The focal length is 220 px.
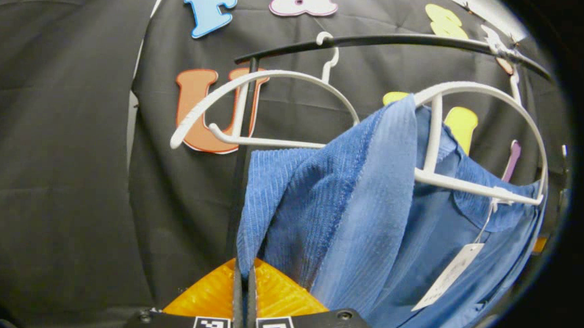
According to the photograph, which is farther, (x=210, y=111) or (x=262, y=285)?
(x=210, y=111)

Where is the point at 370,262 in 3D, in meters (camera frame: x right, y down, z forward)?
(0.053, 0.069, 0.119)

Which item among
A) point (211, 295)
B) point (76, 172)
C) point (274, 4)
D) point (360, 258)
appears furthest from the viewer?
point (274, 4)

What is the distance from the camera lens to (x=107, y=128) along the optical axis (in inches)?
18.38

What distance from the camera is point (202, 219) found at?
592 mm

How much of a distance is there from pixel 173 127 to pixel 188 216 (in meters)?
0.320

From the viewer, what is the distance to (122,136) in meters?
0.513

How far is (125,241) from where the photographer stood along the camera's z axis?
0.555 metres

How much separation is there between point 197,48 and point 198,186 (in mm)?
506

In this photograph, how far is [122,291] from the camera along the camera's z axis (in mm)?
541

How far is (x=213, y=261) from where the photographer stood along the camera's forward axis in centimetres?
64.1

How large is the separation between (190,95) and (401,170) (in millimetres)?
607

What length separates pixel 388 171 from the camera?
123 mm

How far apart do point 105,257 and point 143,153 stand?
1.557ft

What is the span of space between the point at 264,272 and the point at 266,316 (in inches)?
1.66

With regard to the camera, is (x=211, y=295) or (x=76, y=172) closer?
(x=211, y=295)

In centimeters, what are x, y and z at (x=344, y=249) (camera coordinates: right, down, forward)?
(3.4, 5.7, 12.0)

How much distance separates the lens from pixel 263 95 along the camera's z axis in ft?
1.779

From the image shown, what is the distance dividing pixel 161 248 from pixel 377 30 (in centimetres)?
113.6

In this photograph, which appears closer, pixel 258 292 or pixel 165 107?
pixel 258 292

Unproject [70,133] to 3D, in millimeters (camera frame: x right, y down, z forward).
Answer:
(-611, -107, 359)

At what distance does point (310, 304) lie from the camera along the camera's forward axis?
0.270ft

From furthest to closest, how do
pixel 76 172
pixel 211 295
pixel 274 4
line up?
1. pixel 274 4
2. pixel 76 172
3. pixel 211 295
